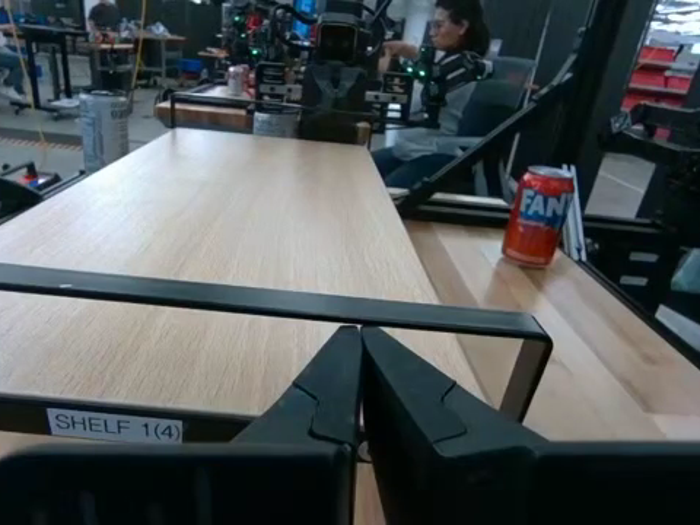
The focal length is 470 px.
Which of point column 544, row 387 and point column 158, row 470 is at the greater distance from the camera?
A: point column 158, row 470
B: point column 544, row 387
B: point column 544, row 387
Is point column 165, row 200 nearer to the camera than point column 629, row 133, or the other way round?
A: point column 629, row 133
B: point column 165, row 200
B: point column 165, row 200
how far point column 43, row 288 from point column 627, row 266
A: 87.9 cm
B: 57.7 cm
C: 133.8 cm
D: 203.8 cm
A: 87.9 cm
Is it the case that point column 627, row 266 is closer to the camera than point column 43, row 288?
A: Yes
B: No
B: No
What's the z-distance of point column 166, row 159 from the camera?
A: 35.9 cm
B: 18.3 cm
A: 35.9 cm
